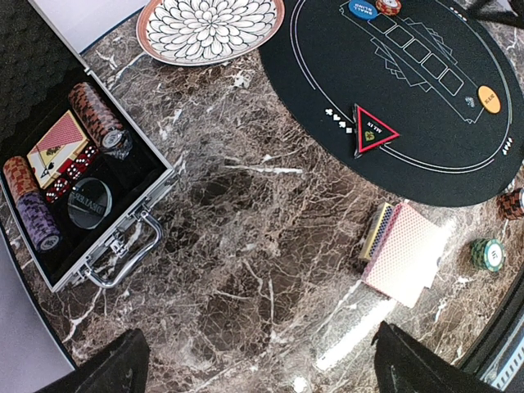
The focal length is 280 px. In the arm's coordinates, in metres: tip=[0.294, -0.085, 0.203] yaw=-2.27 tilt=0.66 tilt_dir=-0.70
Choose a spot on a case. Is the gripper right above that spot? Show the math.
Case: at (41, 67)
Spot straight below the gripper: (261, 295)
Offset right in the image ~ -0.262 m
Offset up in the image ~ 0.249 m
Image right, in the arm's axes = (cos(yaw), sin(yaw)) = (cos(-2.27), sin(-2.27)) = (-0.644, -0.765)
Image up, in the arm's axes = (-sin(yaw), cos(yaw)) = (0.765, -0.644)
Move = offset right * image right + offset up * image up = -0.262 * (-0.644, -0.765) + 0.249 * (0.765, -0.644) = (0.359, 0.040) m
New position = tip + move = (0.294, -0.085) + (0.359, 0.040) = (0.653, -0.045) m
Distance to move = sqrt(0.359**2 + 0.040**2) = 0.361 m
Lined up (within 0.02 m)? 0.361 >= 0.02, so no
